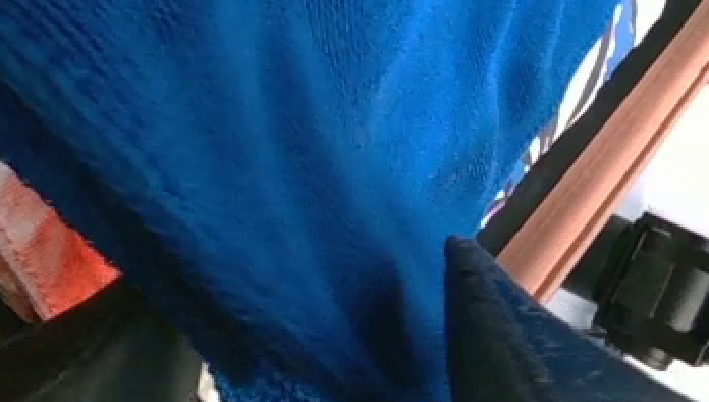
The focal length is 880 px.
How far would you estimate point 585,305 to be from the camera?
605 mm

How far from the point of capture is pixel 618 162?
0.336 metres

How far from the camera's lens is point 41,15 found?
8.3 cm

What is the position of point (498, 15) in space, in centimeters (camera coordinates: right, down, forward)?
(3.1, -4.0, 18.9)

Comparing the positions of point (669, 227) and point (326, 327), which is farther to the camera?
point (669, 227)

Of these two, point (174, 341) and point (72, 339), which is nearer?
point (72, 339)

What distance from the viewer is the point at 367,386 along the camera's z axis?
0.119 meters

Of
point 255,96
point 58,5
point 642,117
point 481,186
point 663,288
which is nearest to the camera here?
point 58,5

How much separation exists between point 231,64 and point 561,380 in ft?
0.167

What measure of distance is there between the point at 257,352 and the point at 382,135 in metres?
0.059

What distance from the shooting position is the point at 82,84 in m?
0.086

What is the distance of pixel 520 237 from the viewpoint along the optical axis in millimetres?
314

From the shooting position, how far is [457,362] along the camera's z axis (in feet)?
0.419

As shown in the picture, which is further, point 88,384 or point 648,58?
point 648,58

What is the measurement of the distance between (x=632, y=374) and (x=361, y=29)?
7.0cm

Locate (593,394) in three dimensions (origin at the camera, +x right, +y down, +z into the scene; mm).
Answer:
(22, 18, 83)

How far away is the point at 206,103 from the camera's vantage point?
0.100 m

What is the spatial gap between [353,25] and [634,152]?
0.766ft

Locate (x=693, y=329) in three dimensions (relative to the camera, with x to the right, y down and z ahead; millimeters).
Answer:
(204, 77, 531)

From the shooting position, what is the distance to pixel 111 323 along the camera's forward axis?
0.102 meters

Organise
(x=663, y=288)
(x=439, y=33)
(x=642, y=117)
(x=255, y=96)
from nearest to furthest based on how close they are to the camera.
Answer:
(x=255, y=96) → (x=439, y=33) → (x=642, y=117) → (x=663, y=288)

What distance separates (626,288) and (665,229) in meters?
0.046
